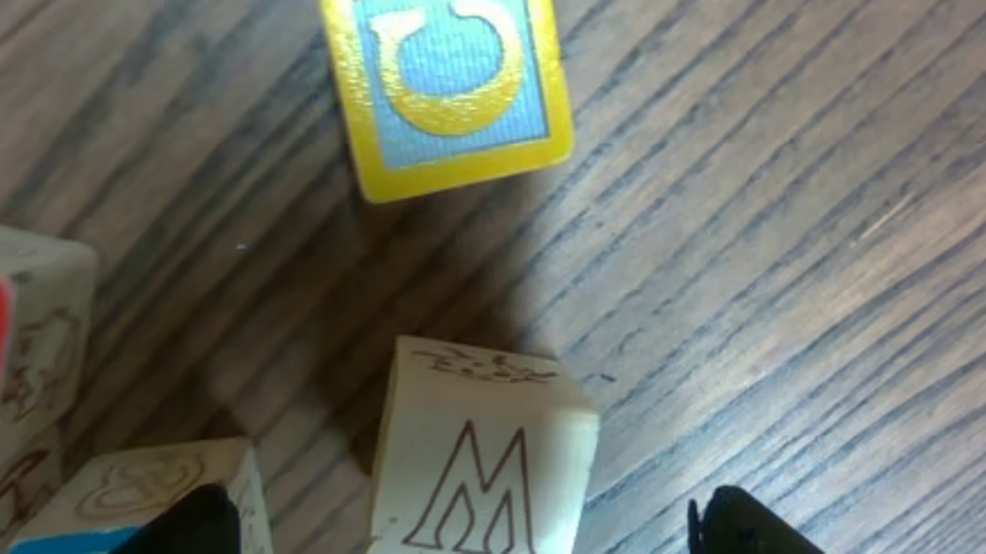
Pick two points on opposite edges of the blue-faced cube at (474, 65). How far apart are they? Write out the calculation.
Real size ≈ 2.9 cm
Endpoints: (340, 94), (559, 48)
Size in pixels = √((559 − 340)² + (94 − 48)²) = 224 px
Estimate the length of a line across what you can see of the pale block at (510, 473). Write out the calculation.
Real size ≈ 3.1 cm
Endpoints: (380, 451), (586, 486)
Size in pixels = √((586 − 380)² + (486 − 451)²) = 209 px
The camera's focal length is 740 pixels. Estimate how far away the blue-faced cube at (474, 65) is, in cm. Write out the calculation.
Depth = focal length × real size / size in pixels = 740 × 2.9 / 224 = 9.6 cm
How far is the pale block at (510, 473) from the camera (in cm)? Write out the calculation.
Depth = focal length × real size / size in pixels = 740 × 3.1 / 209 = 11.0 cm
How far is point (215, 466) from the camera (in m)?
0.124
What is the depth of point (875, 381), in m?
0.142
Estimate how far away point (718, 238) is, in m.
0.135
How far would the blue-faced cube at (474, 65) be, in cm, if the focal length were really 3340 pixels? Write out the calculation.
Depth = focal length × real size / size in pixels = 3340 × 2.9 / 224 = 43.2 cm
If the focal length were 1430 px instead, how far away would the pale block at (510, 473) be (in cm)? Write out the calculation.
Depth = focal length × real size / size in pixels = 1430 × 3.1 / 209 = 21.2 cm
